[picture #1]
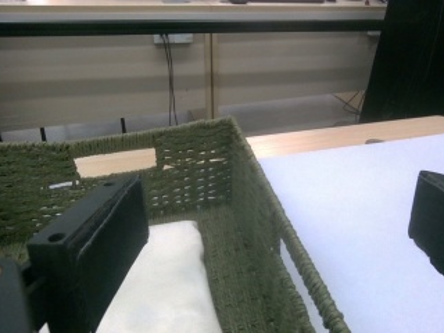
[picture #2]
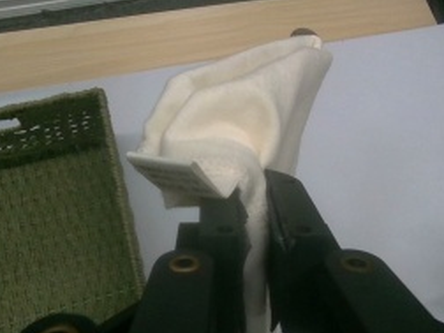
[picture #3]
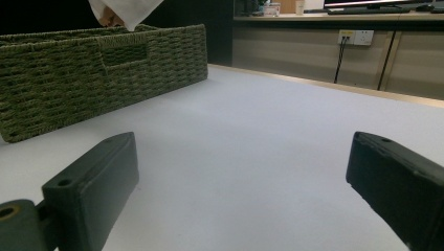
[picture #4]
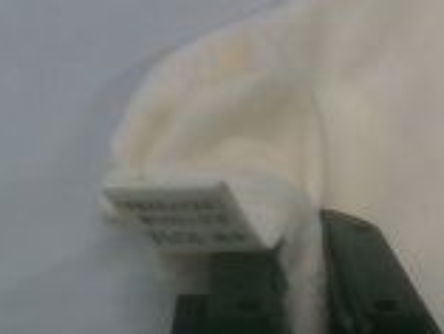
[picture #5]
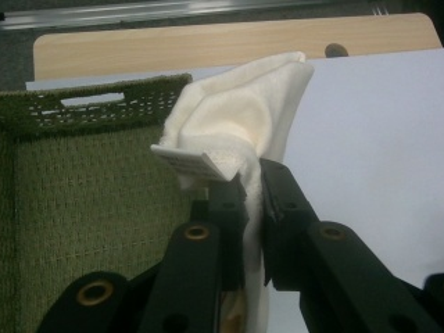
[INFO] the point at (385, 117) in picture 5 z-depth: 541 millimetres
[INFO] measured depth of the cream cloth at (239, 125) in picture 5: 124 millimetres
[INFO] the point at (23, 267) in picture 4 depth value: 106 millimetres
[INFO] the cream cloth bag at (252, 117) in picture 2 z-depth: 124 millimetres
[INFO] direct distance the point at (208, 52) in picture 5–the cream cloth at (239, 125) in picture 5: 459 millimetres
